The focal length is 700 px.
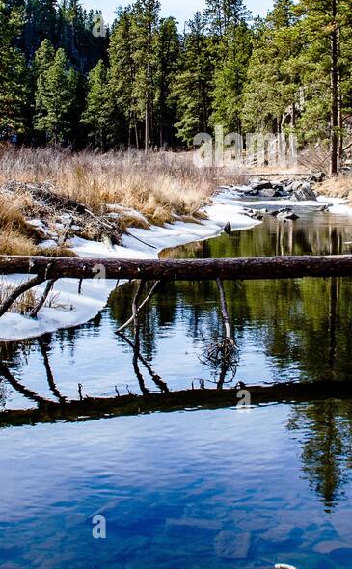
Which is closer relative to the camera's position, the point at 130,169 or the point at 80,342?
the point at 80,342

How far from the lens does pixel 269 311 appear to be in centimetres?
1334

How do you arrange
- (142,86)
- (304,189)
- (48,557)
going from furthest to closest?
(142,86)
(304,189)
(48,557)

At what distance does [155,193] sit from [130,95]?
174ft

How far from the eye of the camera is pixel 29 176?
62.4 feet

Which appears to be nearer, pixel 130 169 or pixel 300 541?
pixel 300 541

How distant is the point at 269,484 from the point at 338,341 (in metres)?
5.14

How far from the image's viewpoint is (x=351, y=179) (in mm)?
40602

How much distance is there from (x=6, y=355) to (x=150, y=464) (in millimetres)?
4524

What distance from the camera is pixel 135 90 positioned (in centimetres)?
7191

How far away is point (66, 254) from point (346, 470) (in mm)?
8943

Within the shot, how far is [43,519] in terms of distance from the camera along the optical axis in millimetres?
5491

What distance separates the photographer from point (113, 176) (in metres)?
23.8

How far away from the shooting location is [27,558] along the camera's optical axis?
4.95 metres

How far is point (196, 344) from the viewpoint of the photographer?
35.7ft

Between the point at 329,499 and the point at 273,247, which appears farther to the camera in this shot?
the point at 273,247

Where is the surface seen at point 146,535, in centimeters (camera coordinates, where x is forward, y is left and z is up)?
(518, 19, -172)

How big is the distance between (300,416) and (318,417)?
0.20 meters

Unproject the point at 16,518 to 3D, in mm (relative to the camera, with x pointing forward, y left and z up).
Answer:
(5522, 1139, -1674)

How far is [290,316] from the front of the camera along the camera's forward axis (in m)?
12.8

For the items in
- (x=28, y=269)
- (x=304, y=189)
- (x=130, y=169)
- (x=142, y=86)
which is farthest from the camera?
(x=142, y=86)

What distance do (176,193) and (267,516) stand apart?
21952 mm

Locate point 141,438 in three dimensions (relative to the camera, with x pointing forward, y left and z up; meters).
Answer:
(7.21, 0.32, -1.48)
